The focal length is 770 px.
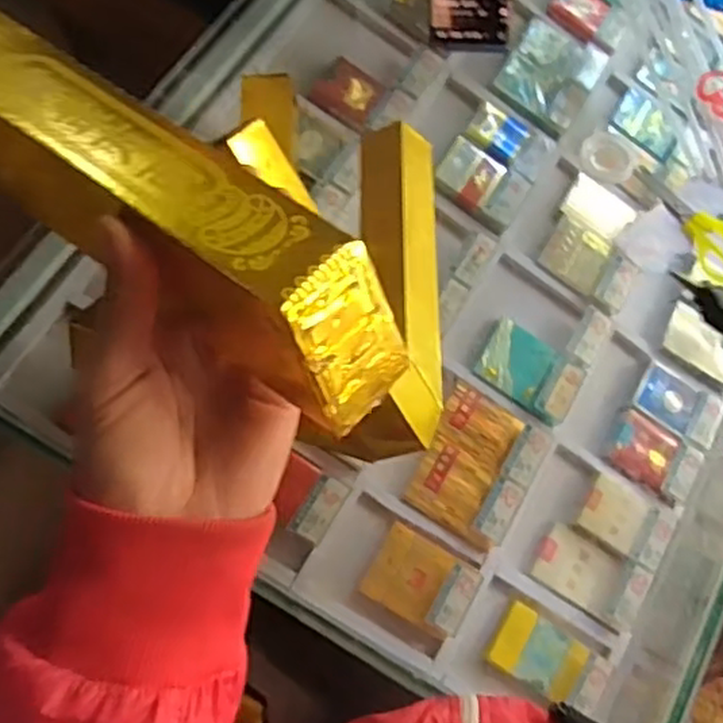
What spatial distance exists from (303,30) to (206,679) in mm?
646

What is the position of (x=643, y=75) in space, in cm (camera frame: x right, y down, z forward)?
(30.3, -30.7, 80.0)

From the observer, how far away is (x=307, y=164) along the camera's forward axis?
719 millimetres

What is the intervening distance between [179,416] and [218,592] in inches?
2.54

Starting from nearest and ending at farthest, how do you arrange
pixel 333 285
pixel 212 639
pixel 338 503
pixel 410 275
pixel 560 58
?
pixel 333 285 < pixel 212 639 < pixel 410 275 < pixel 338 503 < pixel 560 58

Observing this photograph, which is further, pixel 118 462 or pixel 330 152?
pixel 330 152

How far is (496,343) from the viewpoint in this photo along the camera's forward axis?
2.391ft

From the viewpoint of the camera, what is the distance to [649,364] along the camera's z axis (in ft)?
2.43

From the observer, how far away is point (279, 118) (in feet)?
2.12

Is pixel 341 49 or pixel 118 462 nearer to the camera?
pixel 118 462

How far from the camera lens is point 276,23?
0.75m

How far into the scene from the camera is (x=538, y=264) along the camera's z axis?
29.43 inches

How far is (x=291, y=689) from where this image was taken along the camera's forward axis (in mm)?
903

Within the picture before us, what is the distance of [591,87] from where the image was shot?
80.6cm

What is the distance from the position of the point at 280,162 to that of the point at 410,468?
12.59 inches

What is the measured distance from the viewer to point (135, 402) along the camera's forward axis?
269 mm

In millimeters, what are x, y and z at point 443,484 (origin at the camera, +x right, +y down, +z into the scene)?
(74, 108, 684)

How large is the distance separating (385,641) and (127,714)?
1.383ft

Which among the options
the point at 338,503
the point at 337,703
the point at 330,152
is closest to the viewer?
the point at 338,503

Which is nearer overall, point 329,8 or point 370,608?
point 370,608

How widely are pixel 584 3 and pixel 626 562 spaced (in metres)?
0.57

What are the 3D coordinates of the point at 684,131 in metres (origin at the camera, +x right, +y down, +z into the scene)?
(0.346, -0.246, 0.798)

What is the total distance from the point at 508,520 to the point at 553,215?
12.02 inches
